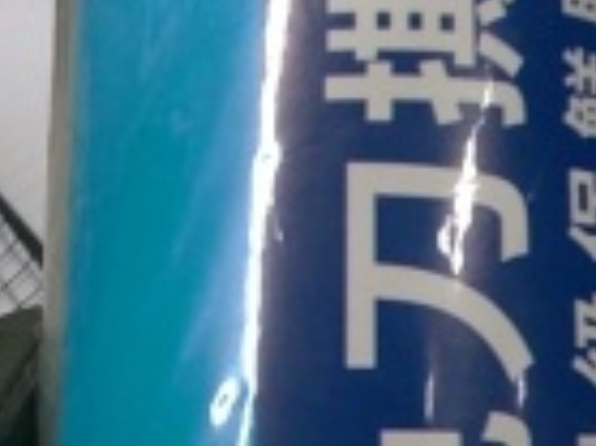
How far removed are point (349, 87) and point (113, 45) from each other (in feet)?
0.068

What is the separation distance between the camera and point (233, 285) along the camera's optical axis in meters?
0.067

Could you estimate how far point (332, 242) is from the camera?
0.066 meters

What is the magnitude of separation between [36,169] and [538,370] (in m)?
0.359

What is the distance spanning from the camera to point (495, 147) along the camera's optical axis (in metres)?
0.069

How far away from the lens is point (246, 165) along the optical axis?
0.226 feet

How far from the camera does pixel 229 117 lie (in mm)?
70

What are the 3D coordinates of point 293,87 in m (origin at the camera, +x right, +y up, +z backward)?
(0.000, 0.010, -0.070)

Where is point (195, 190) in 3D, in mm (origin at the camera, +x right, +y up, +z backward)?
(-8, 2, -70)

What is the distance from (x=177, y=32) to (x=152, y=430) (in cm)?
3.1

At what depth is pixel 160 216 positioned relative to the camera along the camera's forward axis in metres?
0.071

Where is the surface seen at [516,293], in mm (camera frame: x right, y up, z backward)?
(15, -5, -67)

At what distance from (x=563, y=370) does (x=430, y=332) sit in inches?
0.40

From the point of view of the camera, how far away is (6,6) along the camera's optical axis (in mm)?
463

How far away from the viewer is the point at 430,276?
0.216 feet

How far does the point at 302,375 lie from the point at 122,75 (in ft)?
0.095

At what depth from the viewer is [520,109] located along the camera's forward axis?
71 mm

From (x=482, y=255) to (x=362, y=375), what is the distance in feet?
0.040
